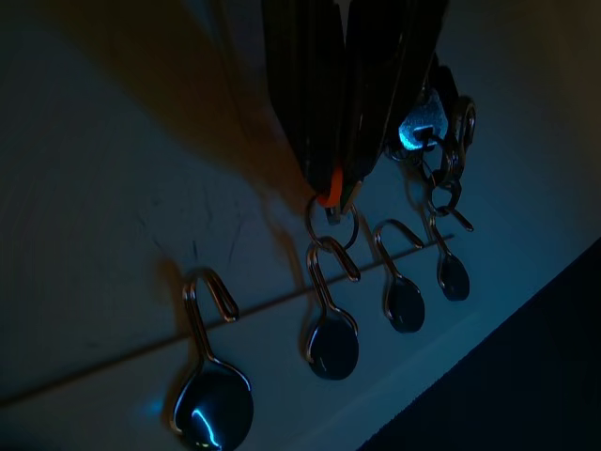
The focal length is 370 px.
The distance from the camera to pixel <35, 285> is 7.4 centimetres.
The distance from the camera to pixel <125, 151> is 9.0 centimetres.
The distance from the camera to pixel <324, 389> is 11.6 centimetres.
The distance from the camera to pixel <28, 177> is 7.6 centimetres.
